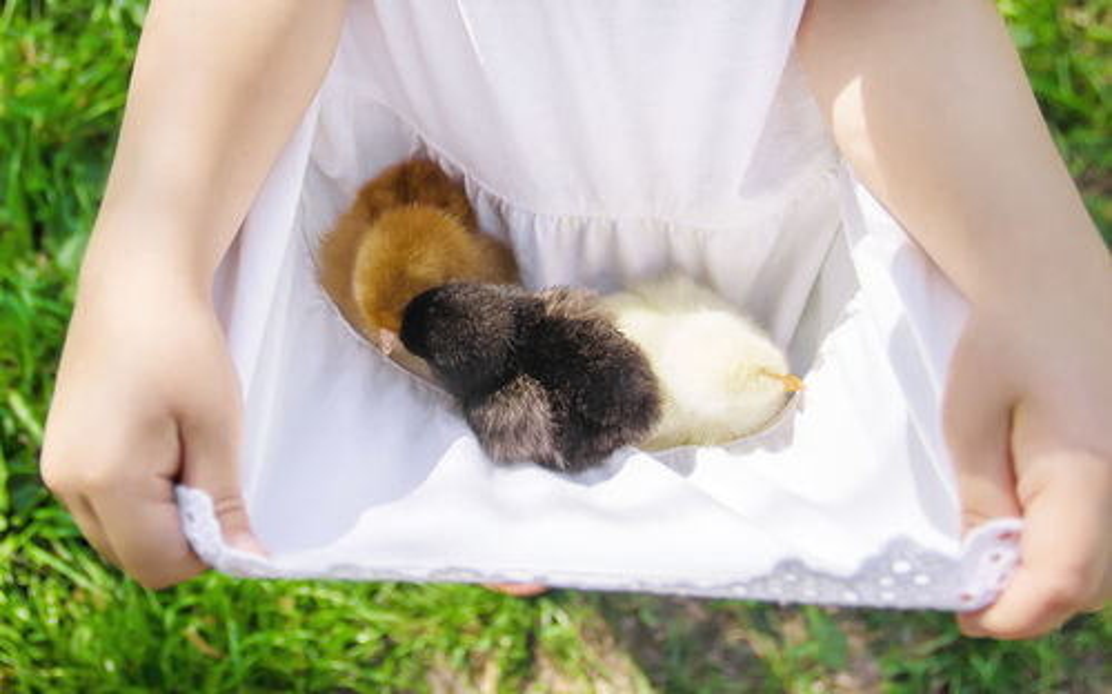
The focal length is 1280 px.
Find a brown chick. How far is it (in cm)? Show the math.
Location: (405, 248)
Endpoints: (332, 296), (470, 205)
Size in the image = sqrt((470 - 332)**2 + (296 - 205)**2) = 165 px
Real size ~ 5.3 cm
Depth = focal length * real size / size in the image = 1280 * 5.3 / 165 = 41.1 cm
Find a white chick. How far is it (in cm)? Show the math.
Location: (703, 361)
Endpoints: (637, 285), (759, 428)
Size in the image = sqrt((759 - 637)**2 + (428 - 285)**2) = 188 px
Real size ~ 5.9 cm
Depth = focal length * real size / size in the image = 1280 * 5.9 / 188 = 40.2 cm
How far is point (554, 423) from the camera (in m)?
0.384
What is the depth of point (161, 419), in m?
0.300
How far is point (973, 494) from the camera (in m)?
0.306
